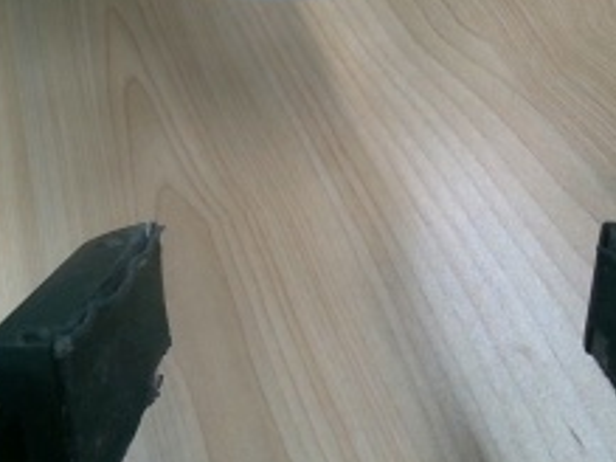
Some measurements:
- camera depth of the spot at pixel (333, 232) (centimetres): 20
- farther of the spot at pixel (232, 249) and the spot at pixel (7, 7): spot at pixel (7, 7)
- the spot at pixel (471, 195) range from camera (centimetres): 19
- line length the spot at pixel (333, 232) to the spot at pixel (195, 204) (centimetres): 5
